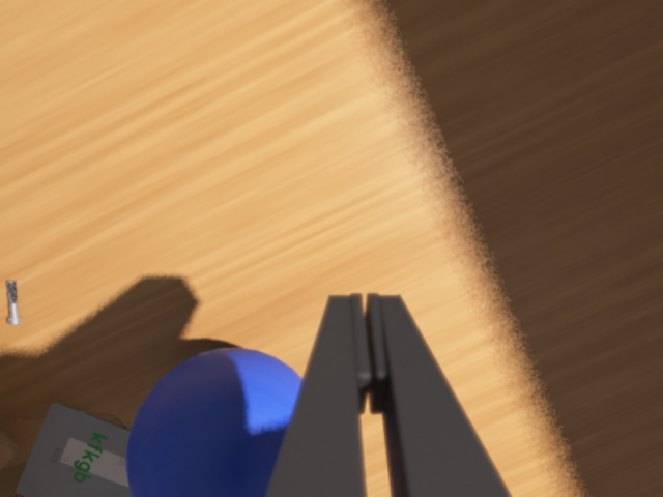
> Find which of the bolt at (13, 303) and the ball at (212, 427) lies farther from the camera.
the bolt
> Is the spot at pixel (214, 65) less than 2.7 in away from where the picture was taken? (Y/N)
N
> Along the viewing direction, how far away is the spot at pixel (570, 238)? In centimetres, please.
18.3 cm
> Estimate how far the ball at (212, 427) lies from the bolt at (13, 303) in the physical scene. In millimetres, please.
104 mm
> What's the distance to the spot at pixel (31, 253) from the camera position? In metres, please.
0.175 m
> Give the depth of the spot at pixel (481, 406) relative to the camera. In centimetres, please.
19.7 cm
